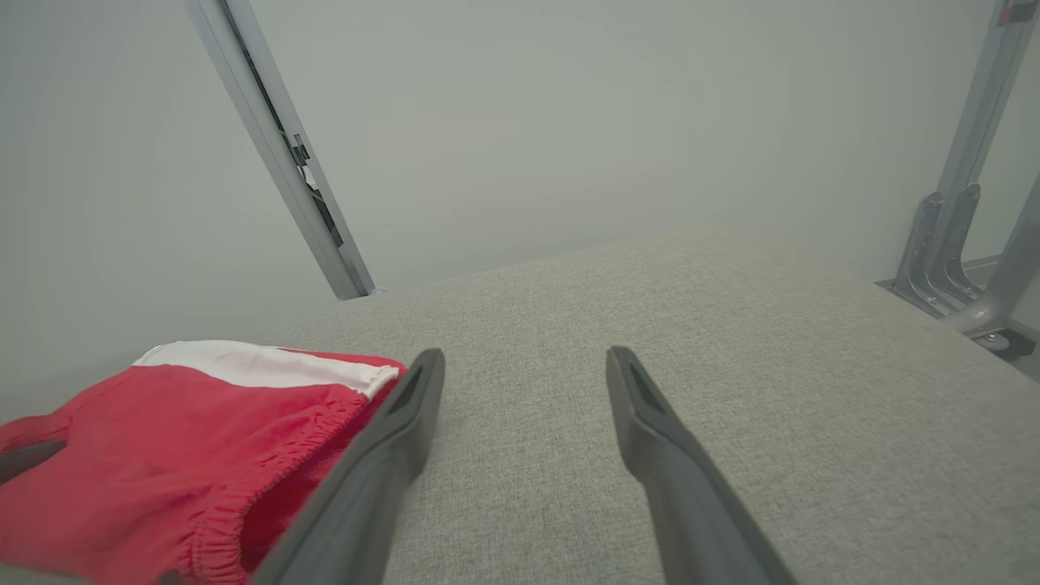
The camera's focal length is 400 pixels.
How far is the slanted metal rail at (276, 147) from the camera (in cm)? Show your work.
Real size: about 7.4 cm
Edges: (260, 155), (306, 134)
Size in the image = sqrt((306 - 260)^2 + (155 - 134)^2) = 51 px
Distance from the camera = focal length * real size / size in the image = 400 * 7.4 / 51 = 58.0 cm
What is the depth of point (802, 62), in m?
0.528
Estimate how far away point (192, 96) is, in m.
0.517
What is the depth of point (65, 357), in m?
0.703
